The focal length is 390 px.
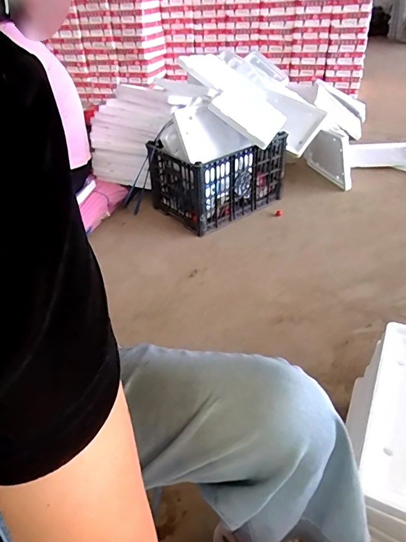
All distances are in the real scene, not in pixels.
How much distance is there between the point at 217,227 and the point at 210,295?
393 millimetres

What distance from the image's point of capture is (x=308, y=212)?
1.71m

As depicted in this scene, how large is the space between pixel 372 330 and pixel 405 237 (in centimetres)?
57.1

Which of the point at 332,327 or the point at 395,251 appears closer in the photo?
the point at 332,327

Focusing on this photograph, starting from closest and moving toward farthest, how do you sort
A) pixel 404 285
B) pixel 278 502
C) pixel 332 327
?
pixel 278 502, pixel 332 327, pixel 404 285

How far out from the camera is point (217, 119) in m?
1.46

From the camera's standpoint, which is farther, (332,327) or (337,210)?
(337,210)

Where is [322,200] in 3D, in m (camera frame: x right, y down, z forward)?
(0.539, -0.315, 1.741)

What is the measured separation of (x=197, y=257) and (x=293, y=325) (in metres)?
0.46

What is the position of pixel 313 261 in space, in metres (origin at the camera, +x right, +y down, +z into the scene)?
(0.376, -0.033, 1.318)

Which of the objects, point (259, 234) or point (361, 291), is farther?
point (259, 234)

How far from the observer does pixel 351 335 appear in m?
1.05

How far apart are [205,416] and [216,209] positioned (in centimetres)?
121.7

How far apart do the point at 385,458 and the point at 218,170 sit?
43.09 inches

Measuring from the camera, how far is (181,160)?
55.64 inches

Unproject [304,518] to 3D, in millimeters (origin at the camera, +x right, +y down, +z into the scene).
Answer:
(139, 339, 531)

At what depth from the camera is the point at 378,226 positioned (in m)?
1.59

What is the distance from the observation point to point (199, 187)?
4.553 ft

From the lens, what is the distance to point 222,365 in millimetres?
403

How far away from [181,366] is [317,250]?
1059mm

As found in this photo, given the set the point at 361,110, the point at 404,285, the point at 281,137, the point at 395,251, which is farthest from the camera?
the point at 361,110

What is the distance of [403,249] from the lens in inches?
56.29

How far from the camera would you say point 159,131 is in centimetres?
148.9
